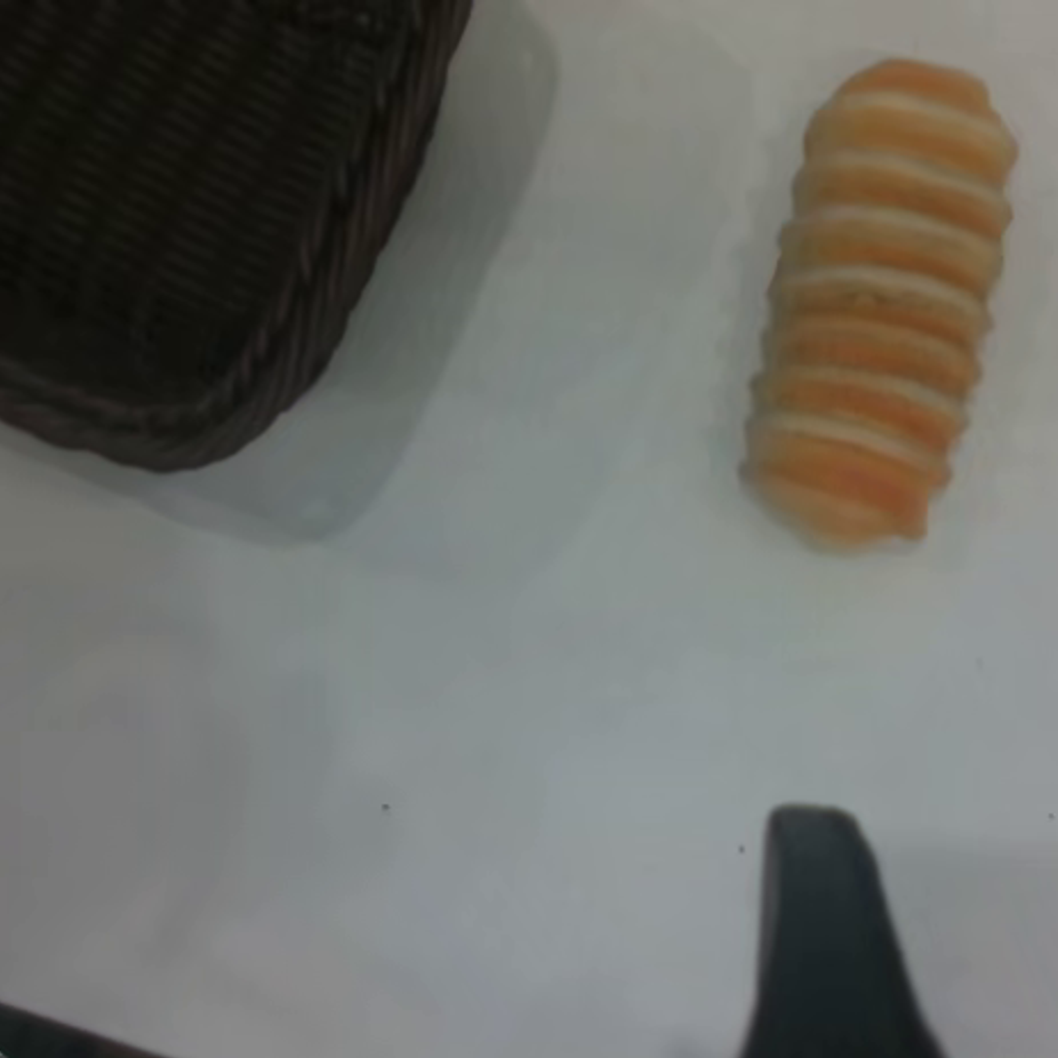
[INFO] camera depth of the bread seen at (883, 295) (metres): 0.394
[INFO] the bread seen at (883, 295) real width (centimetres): 6.3
